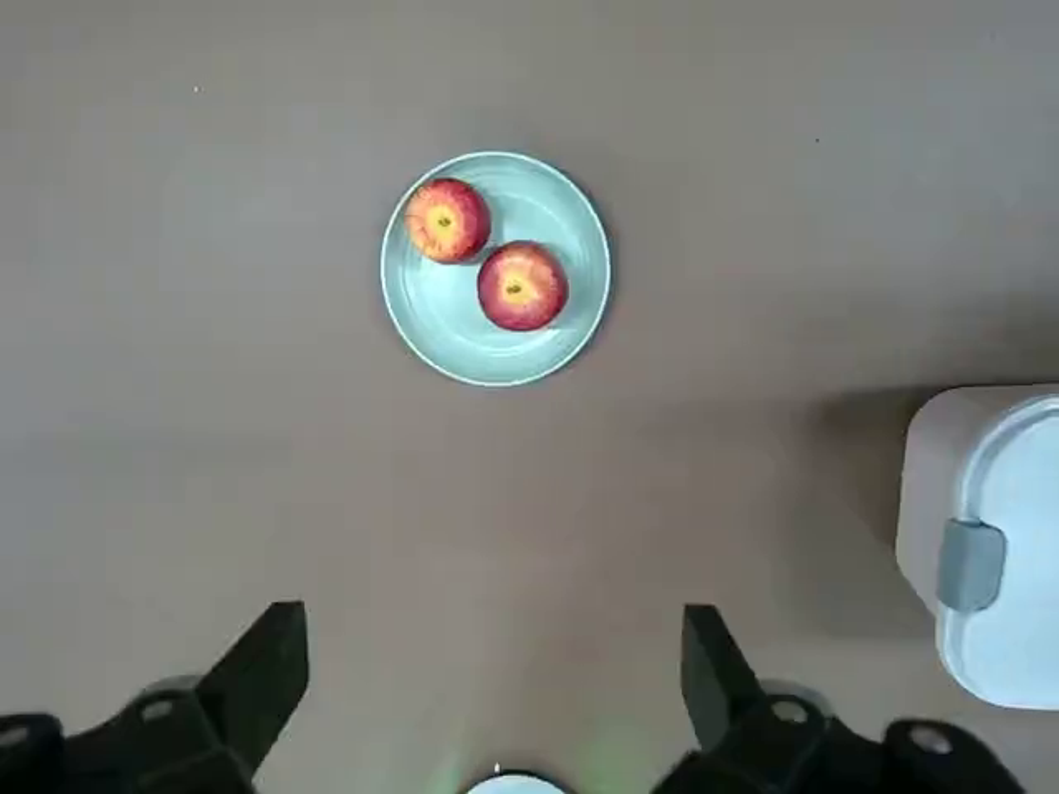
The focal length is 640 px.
Of the green plate located at column 535, row 205 and the apple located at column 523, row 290, the larger object in real life is the green plate.
direction to move the apple to reach the white lid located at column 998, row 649, left or right: right
In this photo, the way the green plate located at column 535, row 205 must go, left or right, to reach the white lid is right.
